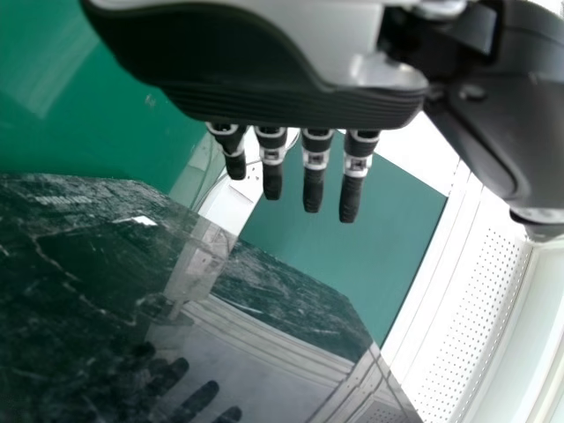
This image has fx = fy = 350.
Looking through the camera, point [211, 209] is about 0.88 m away.
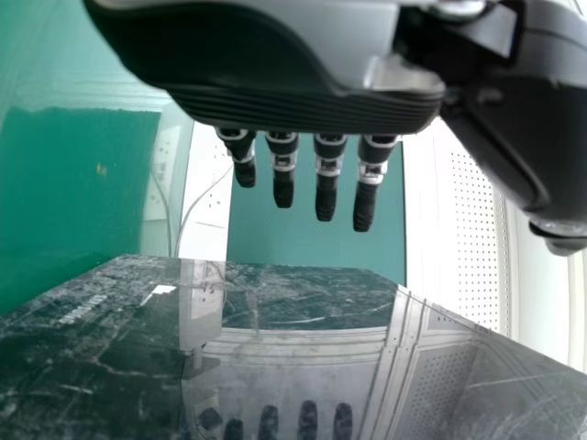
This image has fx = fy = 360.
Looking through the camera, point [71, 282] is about 0.22 m away.
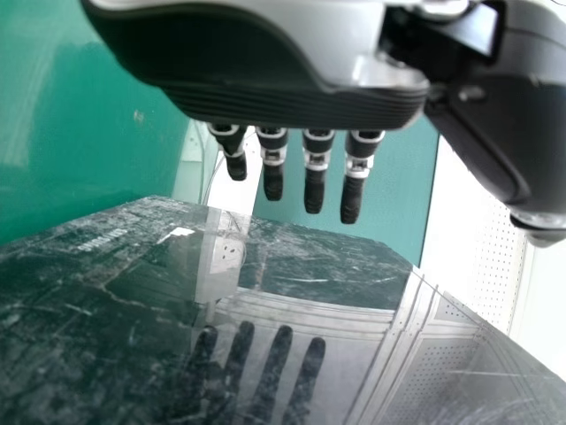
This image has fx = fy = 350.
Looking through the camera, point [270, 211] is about 0.91 m away.
